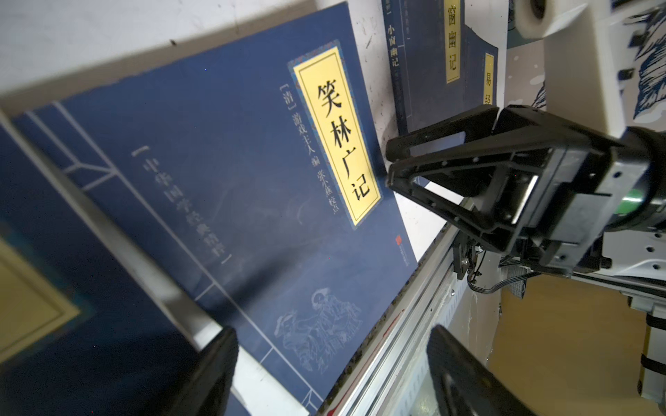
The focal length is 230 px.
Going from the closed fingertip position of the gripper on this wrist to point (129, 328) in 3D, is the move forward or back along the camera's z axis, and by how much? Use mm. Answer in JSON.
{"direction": "back", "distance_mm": 20}

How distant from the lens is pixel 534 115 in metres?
0.14

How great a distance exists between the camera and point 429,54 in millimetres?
210

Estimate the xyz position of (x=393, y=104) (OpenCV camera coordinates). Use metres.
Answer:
(0.051, -0.076, 0.195)

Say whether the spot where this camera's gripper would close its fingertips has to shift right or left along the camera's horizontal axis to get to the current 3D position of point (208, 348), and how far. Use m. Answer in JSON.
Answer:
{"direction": "left", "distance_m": 0.041}

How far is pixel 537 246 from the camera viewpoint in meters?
0.13

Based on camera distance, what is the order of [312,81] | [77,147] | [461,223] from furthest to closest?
[461,223], [312,81], [77,147]

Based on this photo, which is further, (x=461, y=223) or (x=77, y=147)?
(x=461, y=223)

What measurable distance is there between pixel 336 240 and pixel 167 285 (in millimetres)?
85

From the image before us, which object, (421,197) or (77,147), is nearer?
(77,147)

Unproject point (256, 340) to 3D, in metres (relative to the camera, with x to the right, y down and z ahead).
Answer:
(-0.036, 0.061, 0.112)

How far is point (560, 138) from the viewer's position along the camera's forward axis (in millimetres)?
108

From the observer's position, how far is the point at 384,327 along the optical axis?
23.5cm

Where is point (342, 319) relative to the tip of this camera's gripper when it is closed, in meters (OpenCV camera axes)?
(0.008, 0.022, 0.063)

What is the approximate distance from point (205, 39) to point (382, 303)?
189 mm

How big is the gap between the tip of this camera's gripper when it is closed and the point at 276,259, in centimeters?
4.1

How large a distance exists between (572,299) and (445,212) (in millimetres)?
896

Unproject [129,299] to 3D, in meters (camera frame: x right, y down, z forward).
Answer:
(-0.064, 0.028, 0.074)

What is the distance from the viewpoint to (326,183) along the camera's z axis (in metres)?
0.13

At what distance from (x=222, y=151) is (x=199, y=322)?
0.07 meters

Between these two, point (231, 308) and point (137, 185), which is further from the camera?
point (231, 308)

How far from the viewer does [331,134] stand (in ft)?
0.42

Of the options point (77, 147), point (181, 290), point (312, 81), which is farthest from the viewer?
point (312, 81)

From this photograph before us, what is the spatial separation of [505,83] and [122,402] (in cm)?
74.9

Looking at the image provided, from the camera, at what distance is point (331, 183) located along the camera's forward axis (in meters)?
0.13

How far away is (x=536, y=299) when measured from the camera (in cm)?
76.1

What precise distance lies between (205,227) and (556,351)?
1138 mm
